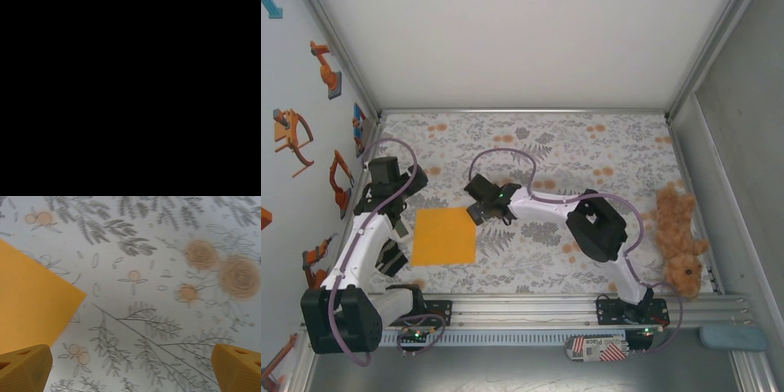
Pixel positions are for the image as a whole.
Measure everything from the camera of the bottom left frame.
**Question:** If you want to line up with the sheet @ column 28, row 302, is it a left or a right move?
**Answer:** Left, as far as I can tell.

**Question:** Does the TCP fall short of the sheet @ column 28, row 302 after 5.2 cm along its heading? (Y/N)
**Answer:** N.

